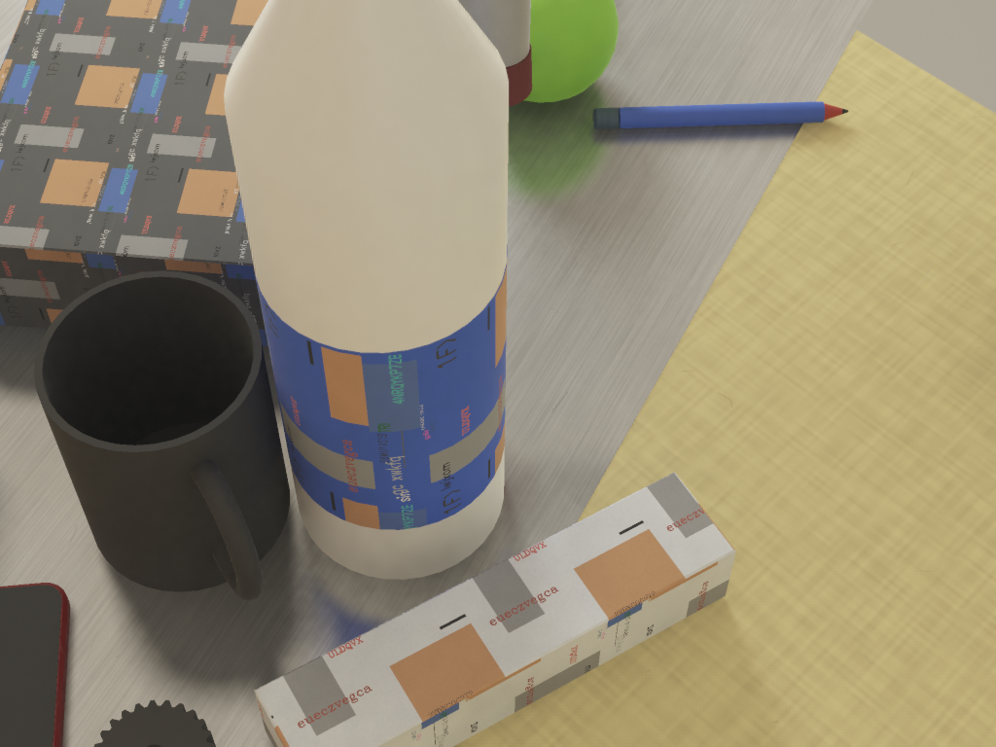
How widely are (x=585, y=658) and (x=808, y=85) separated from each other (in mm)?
356

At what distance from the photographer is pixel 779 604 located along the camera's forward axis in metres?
0.653

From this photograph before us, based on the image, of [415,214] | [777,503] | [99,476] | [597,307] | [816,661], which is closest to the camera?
[415,214]

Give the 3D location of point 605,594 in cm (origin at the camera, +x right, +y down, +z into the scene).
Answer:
(4.1, 8.4, 61.2)

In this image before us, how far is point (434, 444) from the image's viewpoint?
58.4cm

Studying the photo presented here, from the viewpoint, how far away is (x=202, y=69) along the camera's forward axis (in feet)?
2.467

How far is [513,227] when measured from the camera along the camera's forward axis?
772 mm

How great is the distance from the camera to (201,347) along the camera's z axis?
653 mm

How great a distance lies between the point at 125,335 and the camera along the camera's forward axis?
64.1cm

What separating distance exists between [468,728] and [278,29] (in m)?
0.281

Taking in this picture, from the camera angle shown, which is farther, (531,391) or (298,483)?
(531,391)

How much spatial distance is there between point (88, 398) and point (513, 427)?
181 millimetres

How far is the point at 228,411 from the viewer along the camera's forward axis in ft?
1.908

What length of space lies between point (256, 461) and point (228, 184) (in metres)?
0.152

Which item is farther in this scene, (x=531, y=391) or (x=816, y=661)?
(x=531, y=391)

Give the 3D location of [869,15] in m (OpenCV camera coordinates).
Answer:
(0.520, -0.503, 2.254)

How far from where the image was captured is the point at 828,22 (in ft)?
2.813
